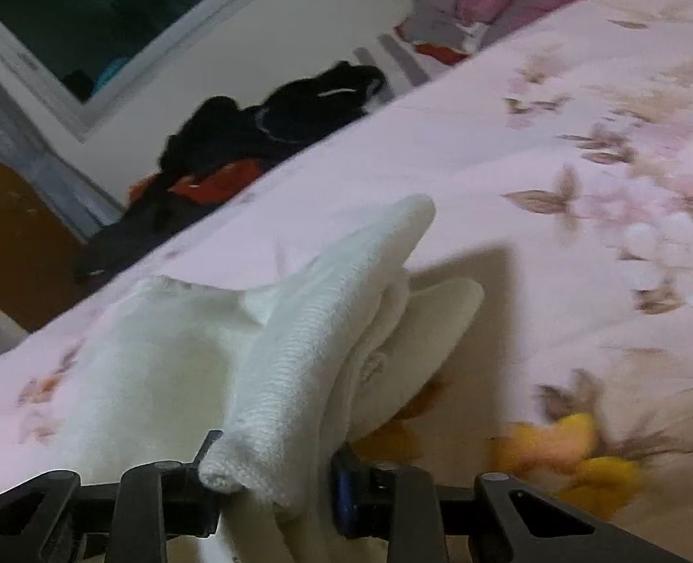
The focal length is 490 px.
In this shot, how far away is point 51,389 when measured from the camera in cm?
46.7

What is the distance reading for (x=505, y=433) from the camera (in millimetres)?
196

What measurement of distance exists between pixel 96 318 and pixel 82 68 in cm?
169.0

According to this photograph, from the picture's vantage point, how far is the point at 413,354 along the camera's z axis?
0.17m

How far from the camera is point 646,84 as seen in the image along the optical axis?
0.937 feet

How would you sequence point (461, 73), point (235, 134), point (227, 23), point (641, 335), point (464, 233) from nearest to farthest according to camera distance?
point (641, 335), point (464, 233), point (461, 73), point (235, 134), point (227, 23)

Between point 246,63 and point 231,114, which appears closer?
point 231,114

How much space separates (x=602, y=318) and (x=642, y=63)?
237 mm

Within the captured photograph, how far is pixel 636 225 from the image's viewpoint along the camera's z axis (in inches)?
9.03

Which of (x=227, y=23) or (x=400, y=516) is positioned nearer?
(x=400, y=516)

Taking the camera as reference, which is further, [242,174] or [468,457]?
[242,174]

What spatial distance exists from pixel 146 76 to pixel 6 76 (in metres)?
0.64

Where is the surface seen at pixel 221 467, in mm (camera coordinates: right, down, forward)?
(-27, 40, 98)

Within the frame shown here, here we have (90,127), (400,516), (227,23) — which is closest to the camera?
(400,516)

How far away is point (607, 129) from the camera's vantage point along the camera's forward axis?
28.3 centimetres

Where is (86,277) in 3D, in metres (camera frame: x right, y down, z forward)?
(-0.693, -0.022, 1.180)

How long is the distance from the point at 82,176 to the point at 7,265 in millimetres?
750

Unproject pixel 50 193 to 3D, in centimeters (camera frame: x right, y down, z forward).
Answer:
(-123.9, -40.4, 178.3)

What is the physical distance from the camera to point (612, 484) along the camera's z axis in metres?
0.16

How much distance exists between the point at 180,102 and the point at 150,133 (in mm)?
189

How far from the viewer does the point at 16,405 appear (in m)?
0.50

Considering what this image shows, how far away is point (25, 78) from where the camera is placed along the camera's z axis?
1602 mm

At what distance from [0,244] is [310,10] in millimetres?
1854
